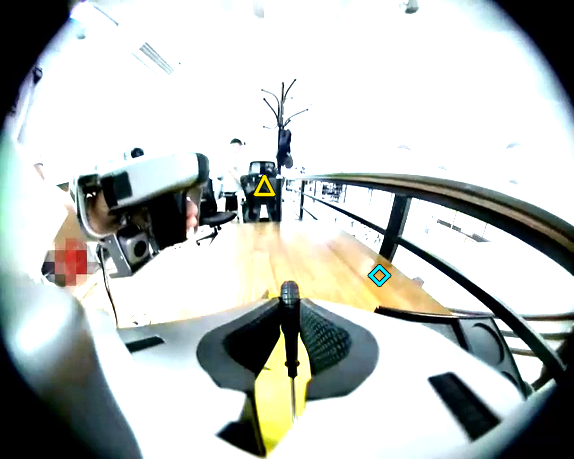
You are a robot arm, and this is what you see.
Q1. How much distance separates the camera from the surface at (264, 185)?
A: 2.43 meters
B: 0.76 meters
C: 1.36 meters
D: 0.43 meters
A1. C

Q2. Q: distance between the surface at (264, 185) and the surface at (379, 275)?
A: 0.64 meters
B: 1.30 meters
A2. B

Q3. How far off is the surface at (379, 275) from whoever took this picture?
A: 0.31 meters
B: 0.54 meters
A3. A

